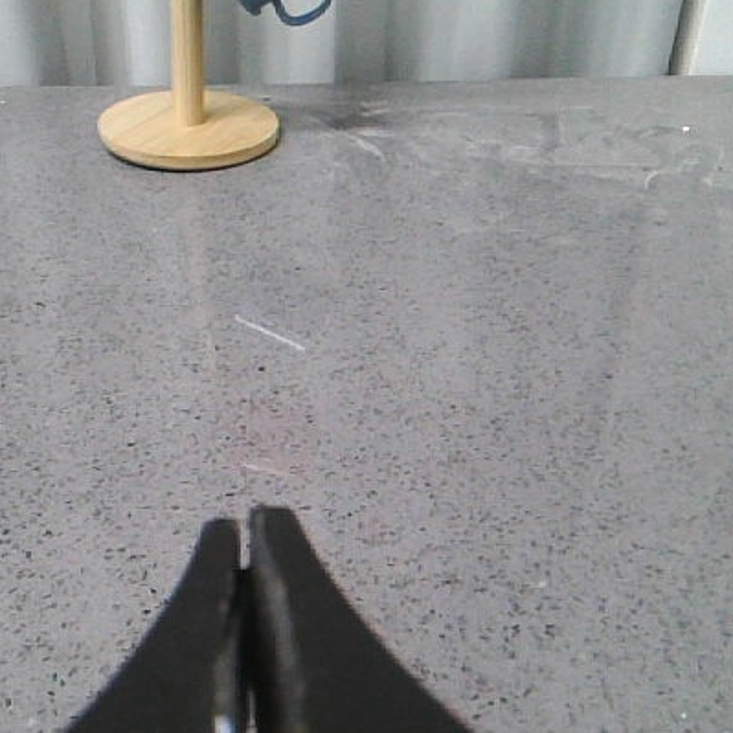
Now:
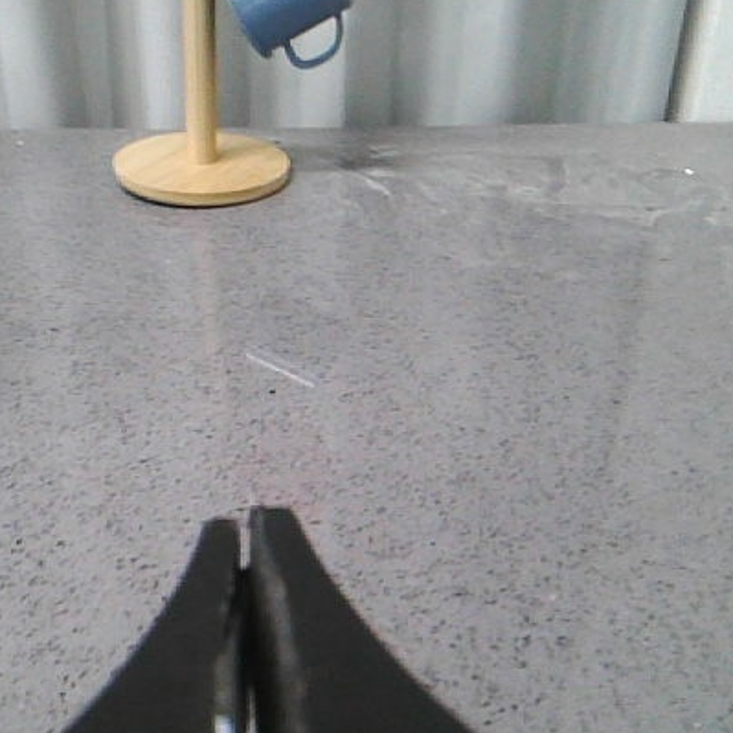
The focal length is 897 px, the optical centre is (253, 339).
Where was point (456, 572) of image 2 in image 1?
[446, 558]
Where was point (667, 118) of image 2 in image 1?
[670, 72]
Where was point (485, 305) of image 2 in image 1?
[477, 275]
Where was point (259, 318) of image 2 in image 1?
[248, 291]
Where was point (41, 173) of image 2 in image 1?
[24, 135]
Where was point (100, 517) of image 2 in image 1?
[88, 504]
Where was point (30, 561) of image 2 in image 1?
[17, 552]
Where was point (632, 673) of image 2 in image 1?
[621, 662]
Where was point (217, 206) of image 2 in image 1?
[205, 170]
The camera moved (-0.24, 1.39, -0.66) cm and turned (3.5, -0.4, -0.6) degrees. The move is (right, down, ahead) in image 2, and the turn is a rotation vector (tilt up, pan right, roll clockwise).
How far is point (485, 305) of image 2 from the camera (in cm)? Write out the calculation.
In image 1: (477, 275)
Lens distortion: small
With the camera's turn undone = (477, 275) rotated by (-3.5, 0.4, 0.6) degrees = (483, 332)
Parallax in y = 332 - 305 = 27 px
Pixels from centre = 332 - 339 = -7 px
Depth = (focal length × move down - pixels from centre × move ahead) / parallax = (897 × 1.39 - (-7) × (-0.66)) / 27 = (1246.83 - 4.62) / 27 = 1242.21 / 27 = 46.0 cm
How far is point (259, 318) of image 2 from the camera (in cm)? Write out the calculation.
In image 1: (248, 291)
Lens distortion: small
With the camera's turn undone = (248, 291) rotated by (-3.5, 0.4, 0.6) degrees = (254, 346)
Parallax in y = 346 - 318 = 28 px
Pixels from centre = 346 - 339 = 7 px
Depth = (focal length × move down - pixels from centre × move ahead) / parallax = (897 × 1.39 - 7 × (-0.66)) / 28 = (1246.83 - (-4.62)) / 28 = 1251.45 / 28 = 44.7 cm
